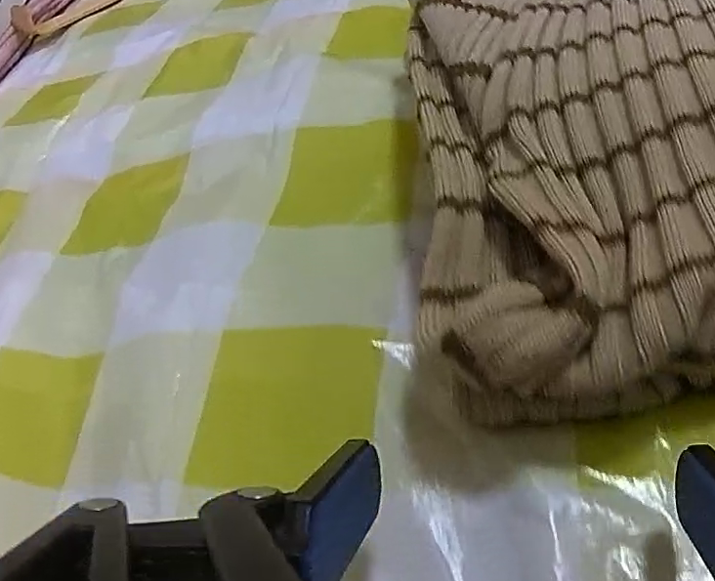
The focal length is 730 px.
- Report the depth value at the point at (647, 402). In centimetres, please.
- Its depth is about 17.8 centimetres.
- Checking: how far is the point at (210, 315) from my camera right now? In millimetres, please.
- Around 250 millimetres.
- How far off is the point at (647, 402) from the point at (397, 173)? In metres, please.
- Straight line: 0.138 metres.
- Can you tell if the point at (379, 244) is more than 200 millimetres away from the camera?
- Yes
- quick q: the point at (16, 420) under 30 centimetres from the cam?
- Yes
